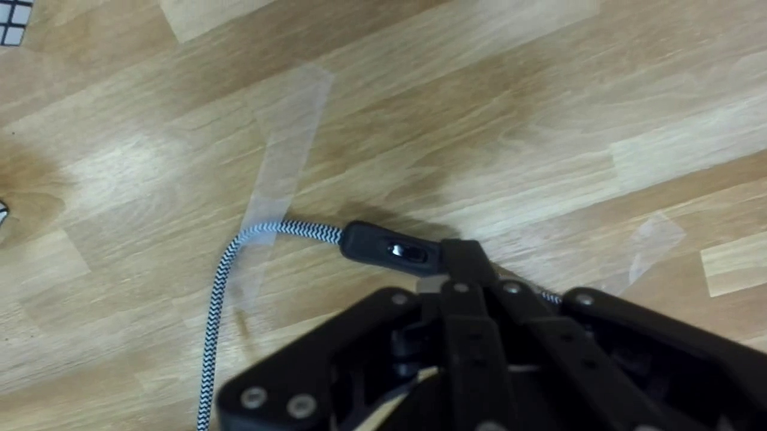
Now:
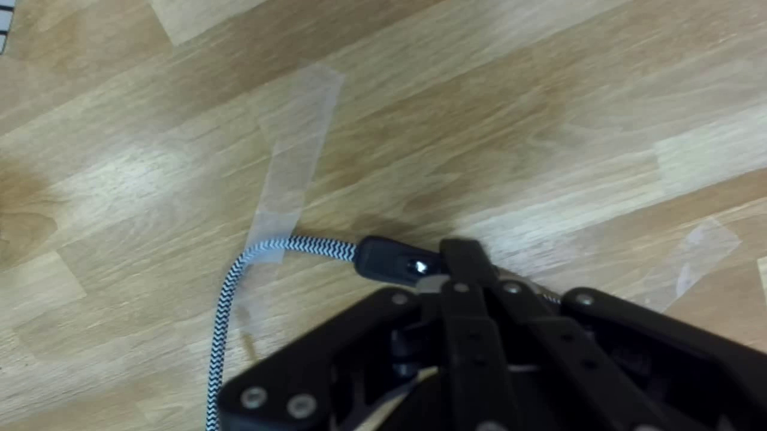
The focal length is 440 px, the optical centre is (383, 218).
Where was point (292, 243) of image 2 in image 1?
[284, 226]
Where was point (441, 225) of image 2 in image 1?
[420, 213]
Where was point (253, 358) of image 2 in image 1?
[245, 333]
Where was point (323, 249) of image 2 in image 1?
[312, 232]
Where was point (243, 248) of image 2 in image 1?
[239, 230]
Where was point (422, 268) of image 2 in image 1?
[398, 250]
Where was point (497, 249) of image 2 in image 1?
[470, 237]
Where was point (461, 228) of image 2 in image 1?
[438, 216]
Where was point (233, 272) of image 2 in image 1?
[229, 252]
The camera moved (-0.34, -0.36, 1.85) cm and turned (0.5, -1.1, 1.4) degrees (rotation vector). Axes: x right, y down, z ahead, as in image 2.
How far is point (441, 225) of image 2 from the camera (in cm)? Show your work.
In image 1: (420, 213)
Lens distortion: small
Corrected for the turn = (420, 213) rotated by (-0.5, 1.1, -1.4) degrees = (428, 216)
Disparity in x = 428 − 441 = -13 px
Pixels from centre = 428 − 383 = 45 px
Depth = (focal length × move right − pixels from centre × move ahead) / disparity = (440 × (-0.34) − 45 × 1.85) / (-13) = (-149.6 − 83.25) / (-13) = -232.85 / (-13) = 17.9 cm
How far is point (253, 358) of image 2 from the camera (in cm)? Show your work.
In image 1: (245, 333)
Lens distortion: small
Corrected for the turn = (245, 333) rotated by (-0.5, 1.1, -1.4) degrees = (257, 340)
Disparity in y = 340 − 358 = -18 px
Pixels from centre = 340 − 218 = 122 px
Depth = (focal length × move down − pixels from centre × move ahead) / disparity = (440 × (-0.36) − 122 × 1.85) / (-18) = (-158.4 − 225.7) / (-18) = -384.1 / (-18) = 21.3 cm
